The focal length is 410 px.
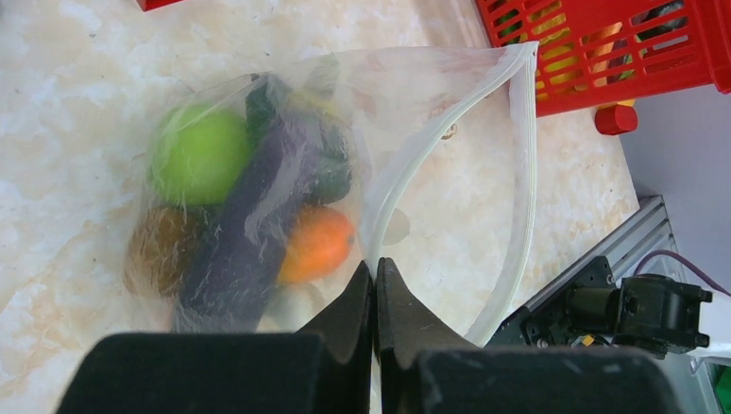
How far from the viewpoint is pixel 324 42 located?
1.317 ft

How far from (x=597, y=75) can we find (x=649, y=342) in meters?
0.29

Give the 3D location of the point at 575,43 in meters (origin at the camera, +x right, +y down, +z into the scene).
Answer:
(0.218, -0.169, 0.416)

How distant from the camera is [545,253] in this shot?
536mm

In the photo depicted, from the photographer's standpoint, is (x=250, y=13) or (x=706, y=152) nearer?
(x=250, y=13)

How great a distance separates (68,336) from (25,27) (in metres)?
0.21

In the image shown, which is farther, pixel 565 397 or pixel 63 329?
pixel 63 329

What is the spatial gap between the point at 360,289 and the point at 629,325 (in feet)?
1.47

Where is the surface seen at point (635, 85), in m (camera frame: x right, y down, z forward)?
(0.260, -0.117, 0.384)

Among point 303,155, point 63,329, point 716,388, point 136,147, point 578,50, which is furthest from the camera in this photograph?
point 716,388

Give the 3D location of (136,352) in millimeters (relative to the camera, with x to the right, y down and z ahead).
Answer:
(-19, 12, 33)

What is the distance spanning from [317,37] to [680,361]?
0.78 m

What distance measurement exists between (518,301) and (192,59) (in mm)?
441

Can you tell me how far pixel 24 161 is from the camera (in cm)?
28.1

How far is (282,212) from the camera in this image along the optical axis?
9.52 inches

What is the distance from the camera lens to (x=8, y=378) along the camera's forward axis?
0.27m

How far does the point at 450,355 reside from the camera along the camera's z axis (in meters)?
0.03

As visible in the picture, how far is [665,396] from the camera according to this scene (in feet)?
0.10

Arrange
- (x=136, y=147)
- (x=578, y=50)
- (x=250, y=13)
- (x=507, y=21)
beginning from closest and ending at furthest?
1. (x=136, y=147)
2. (x=250, y=13)
3. (x=578, y=50)
4. (x=507, y=21)

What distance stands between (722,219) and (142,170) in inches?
32.12

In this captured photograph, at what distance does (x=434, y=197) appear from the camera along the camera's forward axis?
0.45m

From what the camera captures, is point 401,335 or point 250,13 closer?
point 401,335

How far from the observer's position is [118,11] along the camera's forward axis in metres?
0.32
